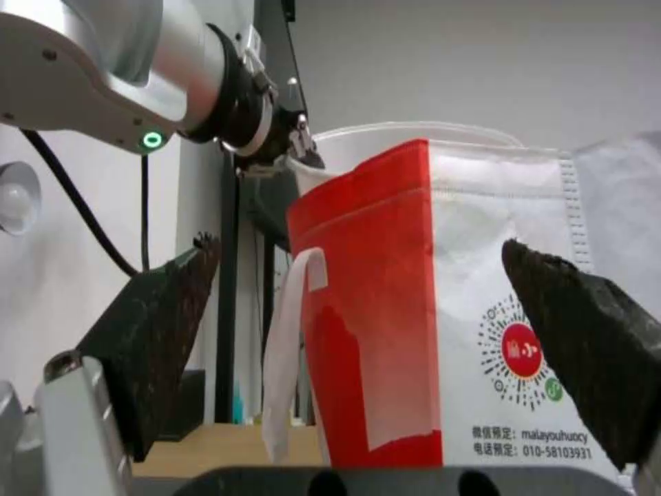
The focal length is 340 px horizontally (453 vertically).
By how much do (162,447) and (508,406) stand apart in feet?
2.228

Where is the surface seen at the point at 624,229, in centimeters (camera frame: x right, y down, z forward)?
(17.0, -0.9, 19.2)

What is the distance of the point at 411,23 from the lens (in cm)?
224.1

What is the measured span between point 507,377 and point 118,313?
0.178 m

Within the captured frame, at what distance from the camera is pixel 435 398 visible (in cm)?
17.7

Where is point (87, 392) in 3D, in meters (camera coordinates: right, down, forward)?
(-0.047, 0.021, 0.064)

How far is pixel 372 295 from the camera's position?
0.672 ft

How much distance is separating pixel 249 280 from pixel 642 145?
105.9 cm

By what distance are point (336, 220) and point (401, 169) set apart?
0.171 feet

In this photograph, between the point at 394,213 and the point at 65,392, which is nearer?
the point at 65,392

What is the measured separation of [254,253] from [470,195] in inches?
41.28

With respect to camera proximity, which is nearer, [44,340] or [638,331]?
[638,331]

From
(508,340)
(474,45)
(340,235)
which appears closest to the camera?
(508,340)

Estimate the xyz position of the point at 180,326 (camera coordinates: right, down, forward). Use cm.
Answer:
(-4.3, 1.6, 9.4)

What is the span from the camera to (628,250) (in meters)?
0.189

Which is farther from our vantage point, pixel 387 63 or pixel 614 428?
pixel 387 63

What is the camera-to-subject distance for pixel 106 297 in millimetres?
865

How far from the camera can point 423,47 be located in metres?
2.228

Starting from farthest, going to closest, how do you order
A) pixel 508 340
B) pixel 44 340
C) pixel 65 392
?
pixel 44 340
pixel 508 340
pixel 65 392

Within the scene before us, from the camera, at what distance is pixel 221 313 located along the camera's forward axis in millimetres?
956

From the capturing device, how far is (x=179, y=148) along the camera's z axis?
893 millimetres

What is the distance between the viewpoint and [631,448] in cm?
7.4
